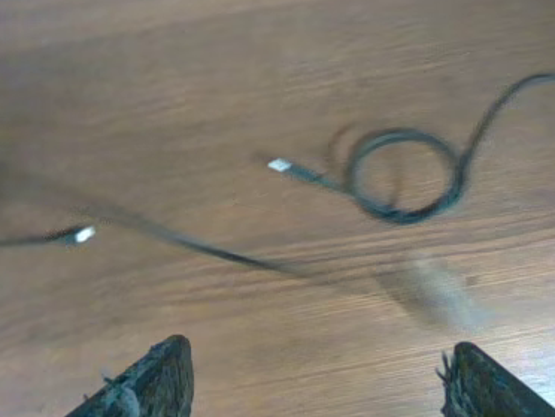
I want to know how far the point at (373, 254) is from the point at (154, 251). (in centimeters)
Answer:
18.5
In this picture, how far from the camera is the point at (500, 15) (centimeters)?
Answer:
44.2
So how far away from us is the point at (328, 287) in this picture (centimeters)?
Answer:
40.2
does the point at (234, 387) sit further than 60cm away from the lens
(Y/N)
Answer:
N
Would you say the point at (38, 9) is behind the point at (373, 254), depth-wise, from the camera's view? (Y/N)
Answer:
Y
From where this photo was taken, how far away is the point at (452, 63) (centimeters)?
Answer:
43.6
